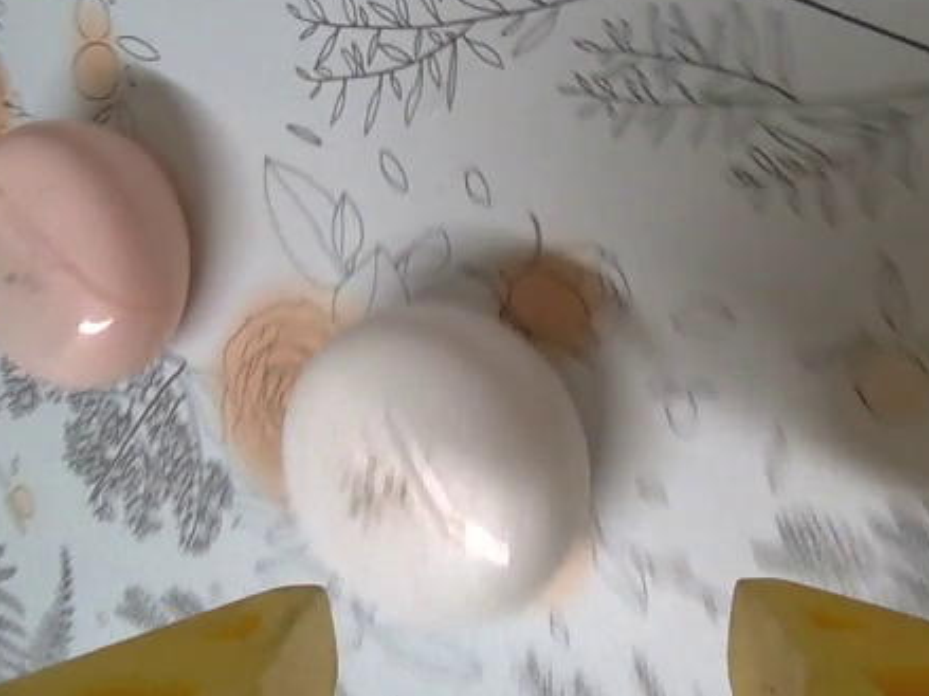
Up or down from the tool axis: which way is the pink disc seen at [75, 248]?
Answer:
up
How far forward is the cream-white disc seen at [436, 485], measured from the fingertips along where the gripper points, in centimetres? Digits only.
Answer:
2.4
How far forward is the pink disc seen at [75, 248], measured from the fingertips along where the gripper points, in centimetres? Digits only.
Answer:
6.1
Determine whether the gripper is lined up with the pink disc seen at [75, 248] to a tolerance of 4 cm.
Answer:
no
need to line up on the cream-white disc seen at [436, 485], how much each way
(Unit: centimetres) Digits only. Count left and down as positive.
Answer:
[+1.3, -0.1]
